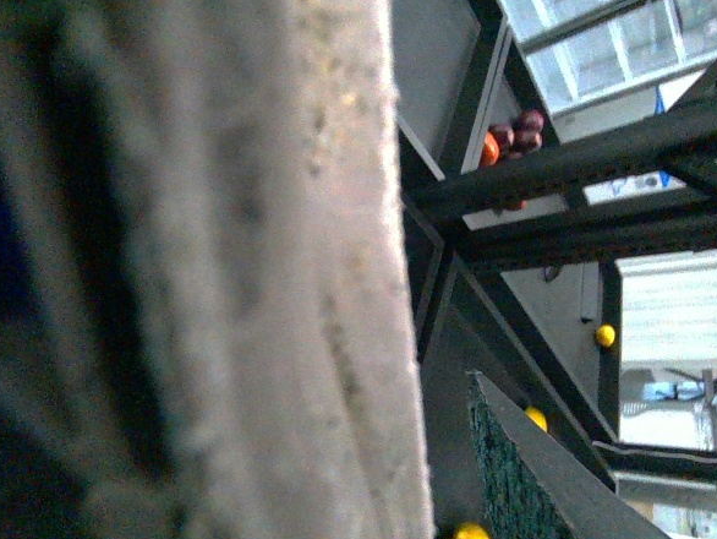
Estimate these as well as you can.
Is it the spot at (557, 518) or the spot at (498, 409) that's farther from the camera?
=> The spot at (498, 409)
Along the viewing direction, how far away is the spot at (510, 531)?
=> 8.0 cm
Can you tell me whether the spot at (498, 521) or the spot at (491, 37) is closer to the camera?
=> The spot at (498, 521)
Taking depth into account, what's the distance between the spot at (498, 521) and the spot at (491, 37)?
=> 150.3 cm
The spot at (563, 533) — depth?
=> 6.4 cm
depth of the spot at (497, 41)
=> 135.4 cm
